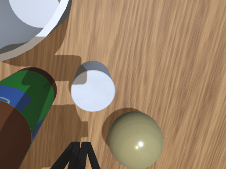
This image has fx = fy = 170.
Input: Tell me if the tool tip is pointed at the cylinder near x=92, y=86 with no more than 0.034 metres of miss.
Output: Yes
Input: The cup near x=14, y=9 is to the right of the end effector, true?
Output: No
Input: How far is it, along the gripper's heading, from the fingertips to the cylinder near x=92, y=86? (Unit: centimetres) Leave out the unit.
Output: 5.9
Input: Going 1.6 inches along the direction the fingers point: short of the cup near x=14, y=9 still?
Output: Yes
